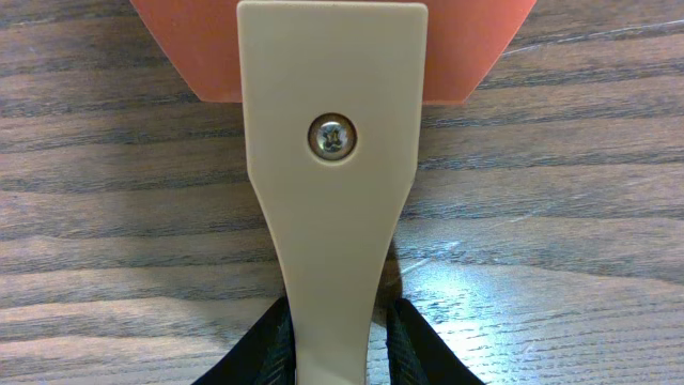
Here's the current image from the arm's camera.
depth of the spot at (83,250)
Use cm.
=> 9 centimetres.
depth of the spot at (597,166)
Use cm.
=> 9 centimetres.
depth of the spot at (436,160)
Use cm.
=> 9 centimetres.
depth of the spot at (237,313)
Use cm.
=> 10 centimetres.
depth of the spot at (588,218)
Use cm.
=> 9 centimetres.
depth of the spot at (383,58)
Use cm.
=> 6 centimetres.
